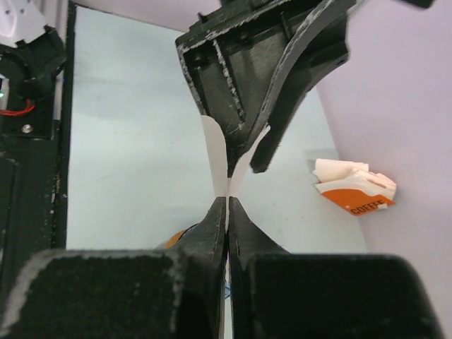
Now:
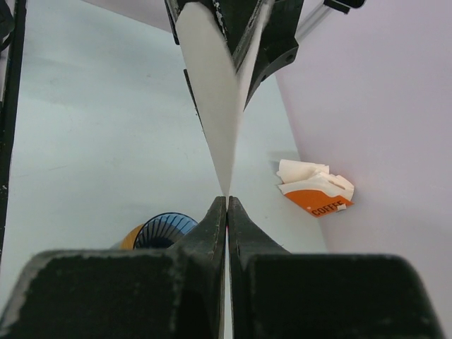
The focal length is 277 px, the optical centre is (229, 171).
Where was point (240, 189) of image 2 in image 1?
[274, 189]
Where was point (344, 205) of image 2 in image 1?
[385, 205]
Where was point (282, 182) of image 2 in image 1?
[319, 181]
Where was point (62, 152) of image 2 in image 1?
[110, 162]
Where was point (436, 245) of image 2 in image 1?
out of view
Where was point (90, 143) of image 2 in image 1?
[134, 152]
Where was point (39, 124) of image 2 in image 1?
[90, 138]
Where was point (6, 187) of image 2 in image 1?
[65, 196]
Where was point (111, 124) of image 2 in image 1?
[152, 133]
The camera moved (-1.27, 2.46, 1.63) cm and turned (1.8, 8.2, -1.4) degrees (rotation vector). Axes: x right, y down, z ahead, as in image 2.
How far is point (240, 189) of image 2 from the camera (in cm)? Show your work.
In image 1: (274, 189)
Lens distortion: small
Without the rotation = (274, 189) rotated by (-1.8, -8.2, 1.4) degrees = (233, 198)
Parallax in y = 198 - 189 = 9 px, too small to triangulate
Depth by eye ≈ 66.8 cm
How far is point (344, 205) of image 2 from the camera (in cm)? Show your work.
In image 1: (385, 205)
Lens distortion: small
Without the rotation = (385, 205) rotated by (-1.8, -8.2, 1.4) degrees = (336, 214)
Parallax in y = 214 - 205 = 9 px, too small to triangulate
Depth by eye ≈ 70.4 cm
